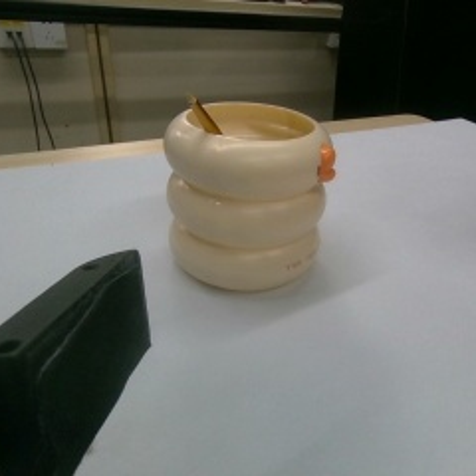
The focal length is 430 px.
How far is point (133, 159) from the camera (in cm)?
43.7
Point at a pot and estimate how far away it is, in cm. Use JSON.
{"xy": [246, 195], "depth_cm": 23.6}
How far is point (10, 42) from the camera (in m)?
1.173
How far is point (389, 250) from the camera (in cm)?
33.9
